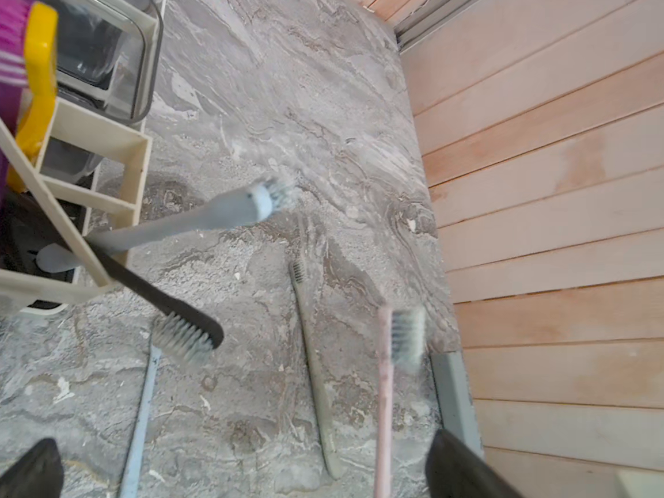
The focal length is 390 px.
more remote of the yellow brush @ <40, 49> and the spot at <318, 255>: The spot at <318, 255>.
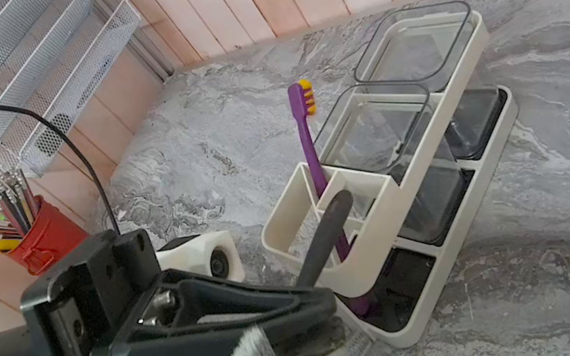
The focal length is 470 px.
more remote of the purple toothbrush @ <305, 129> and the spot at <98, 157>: The spot at <98, 157>.
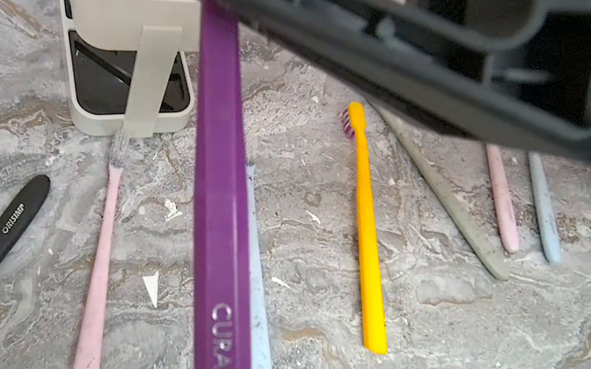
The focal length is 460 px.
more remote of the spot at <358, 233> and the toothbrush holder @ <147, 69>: The spot at <358, 233>.
